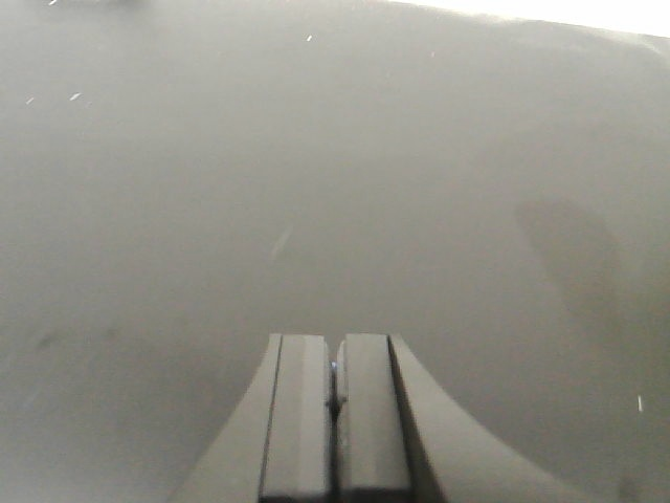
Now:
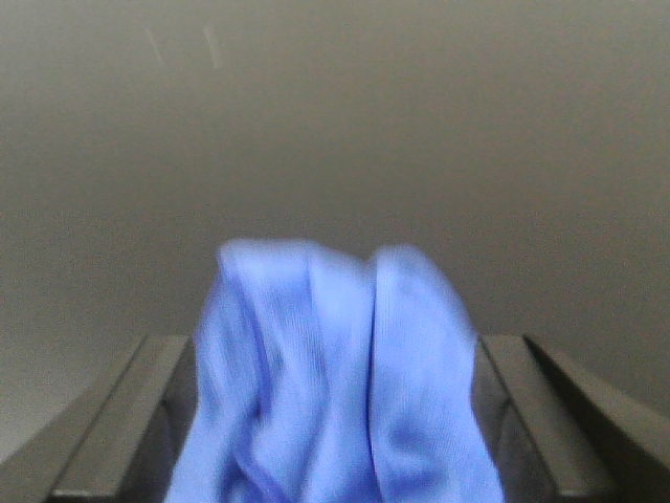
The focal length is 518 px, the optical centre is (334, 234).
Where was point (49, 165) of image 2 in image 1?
out of view
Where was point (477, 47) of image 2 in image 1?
[242, 60]
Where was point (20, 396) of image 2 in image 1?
out of view
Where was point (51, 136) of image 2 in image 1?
out of view
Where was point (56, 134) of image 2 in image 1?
out of view
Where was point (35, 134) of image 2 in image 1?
out of view
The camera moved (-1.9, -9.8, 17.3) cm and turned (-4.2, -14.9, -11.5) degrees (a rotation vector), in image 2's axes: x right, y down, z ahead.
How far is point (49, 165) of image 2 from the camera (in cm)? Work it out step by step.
Match in image 1: out of view, so can't triangulate
Depth ~ 36.2 cm
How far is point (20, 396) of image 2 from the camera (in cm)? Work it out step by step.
Match in image 1: out of view, so can't triangulate
Depth ~ 27.1 cm
